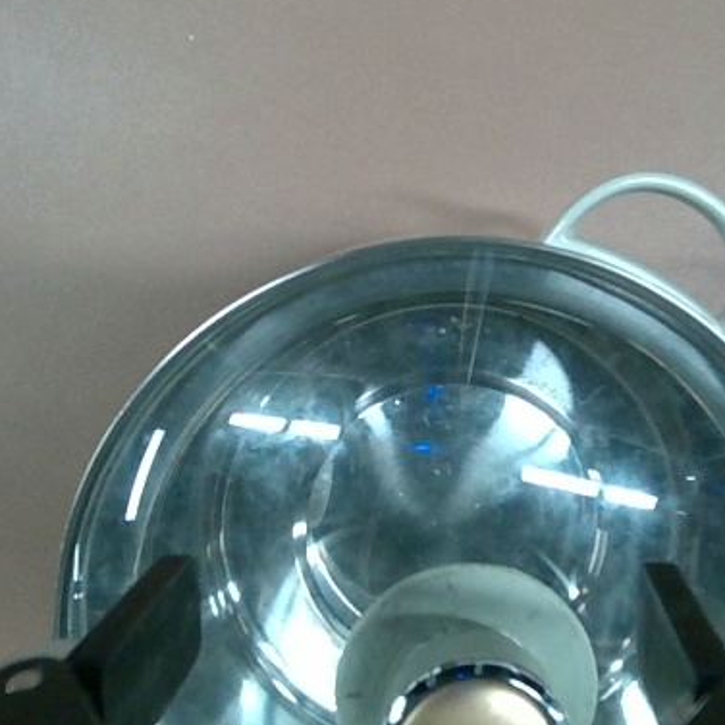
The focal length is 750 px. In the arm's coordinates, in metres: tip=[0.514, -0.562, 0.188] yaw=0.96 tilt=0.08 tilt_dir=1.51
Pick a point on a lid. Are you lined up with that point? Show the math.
Lid: pixel (411, 407)
Where the gripper would land: (419, 430)
Gap right in the picture: about -0.002 m
Gap up in the picture: about 0.023 m
Picture right, in the arm's axes = (cos(yaw), sin(yaw)) = (cos(0.96), sin(0.96)) = (0.574, 0.819)
Picture up, in the arm's axes = (-sin(yaw), cos(yaw)) = (-0.819, 0.574)
Move = gap right * picture right + gap up * picture up = -0.002 * (0.574, 0.819) + 0.023 * (-0.819, 0.574) = (-0.020, 0.012) m
Target = tip + move = (0.514, -0.562) + (-0.020, 0.012) = (0.494, -0.550) m
Distance to move = sqrt((-0.020)^2 + 0.012^2) = 0.023 m
Lined up (within 0.02 m)? 0.023 >= 0.02, so no
